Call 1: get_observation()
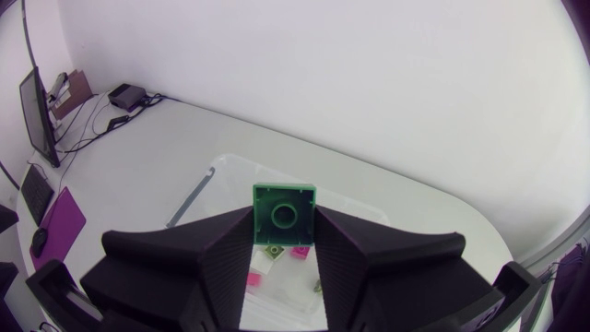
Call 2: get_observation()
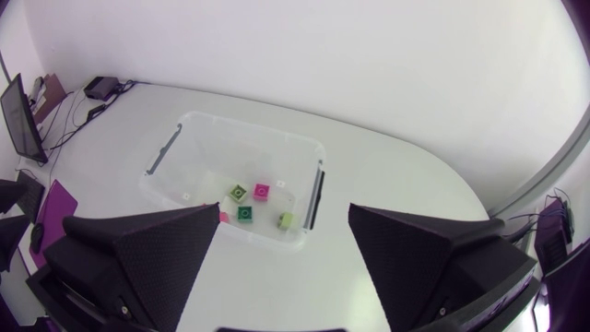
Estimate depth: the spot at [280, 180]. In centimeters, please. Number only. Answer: 46.4
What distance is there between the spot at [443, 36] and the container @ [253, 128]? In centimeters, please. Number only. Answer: 50.4
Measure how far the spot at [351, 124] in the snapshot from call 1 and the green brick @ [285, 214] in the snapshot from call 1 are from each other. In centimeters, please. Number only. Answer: 46.7
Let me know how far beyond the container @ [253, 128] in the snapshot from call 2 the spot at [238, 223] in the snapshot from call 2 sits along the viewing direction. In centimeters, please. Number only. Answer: 6.7
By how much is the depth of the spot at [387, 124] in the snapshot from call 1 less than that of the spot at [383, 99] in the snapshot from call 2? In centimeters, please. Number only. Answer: 7.3
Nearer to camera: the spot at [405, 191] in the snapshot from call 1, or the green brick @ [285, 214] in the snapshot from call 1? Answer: green brick @ [285, 214] in the snapshot from call 1
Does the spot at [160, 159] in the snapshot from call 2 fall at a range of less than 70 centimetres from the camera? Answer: Yep.
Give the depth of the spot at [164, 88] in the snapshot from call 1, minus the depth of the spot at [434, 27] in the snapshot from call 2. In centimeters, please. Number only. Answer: 41.2
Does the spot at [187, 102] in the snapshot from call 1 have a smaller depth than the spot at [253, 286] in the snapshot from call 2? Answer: Nope.
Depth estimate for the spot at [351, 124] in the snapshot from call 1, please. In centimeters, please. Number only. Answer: 52.7
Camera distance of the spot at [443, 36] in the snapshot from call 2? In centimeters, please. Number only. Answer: 34.0
